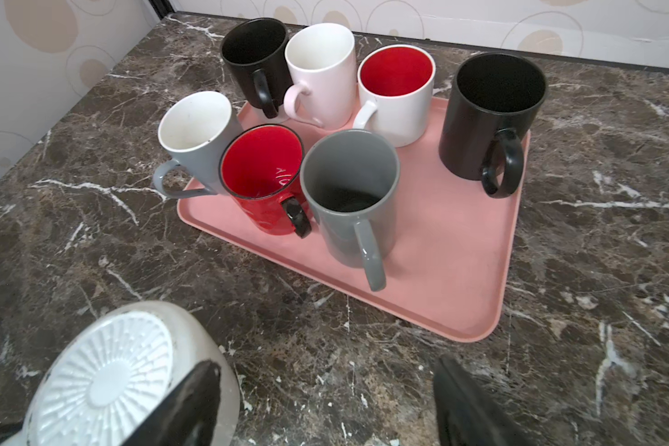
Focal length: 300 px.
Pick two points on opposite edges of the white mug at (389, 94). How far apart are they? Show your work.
Actual size ≈ 7.9 cm
Opposite edges: (359, 91), (431, 99)
Apparent size = √((431 − 359)² + (99 − 91)²) = 72 px
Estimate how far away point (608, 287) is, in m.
0.273
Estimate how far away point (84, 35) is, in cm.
60.1
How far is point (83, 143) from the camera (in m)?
0.501
